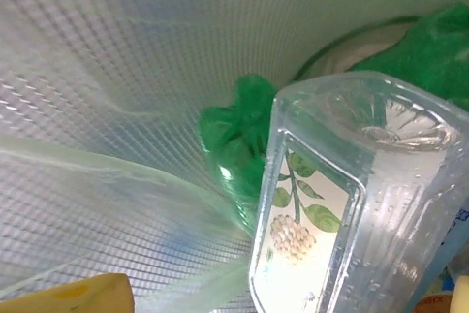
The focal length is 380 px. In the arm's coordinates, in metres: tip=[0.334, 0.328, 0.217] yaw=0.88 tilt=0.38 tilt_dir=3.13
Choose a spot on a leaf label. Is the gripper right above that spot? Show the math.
Leaf label: at (314, 243)
Where the gripper would land: (311, 254)
Offset right in the image ≈ 0.000 m
Offset up in the image ≈ 0.004 m
Image right, in the arm's axes = (cos(yaw), sin(yaw)) = (cos(0.88), sin(0.88)) = (0.637, 0.771)
Image up, in the arm's axes = (-sin(yaw), cos(yaw)) = (-0.771, 0.637)
Move = offset right × image right + offset up × image up = 0.000 × (0.637, 0.771) + 0.004 × (-0.771, 0.637) = (-0.003, 0.003) m
New position = tip + move = (0.334, 0.328) + (-0.003, 0.003) = (0.331, 0.331) m
Distance to move = √((-0.003)² + 0.003²) = 0.004 m
Lined up (within 0.02 m)? 0.004 < 0.02, so yes
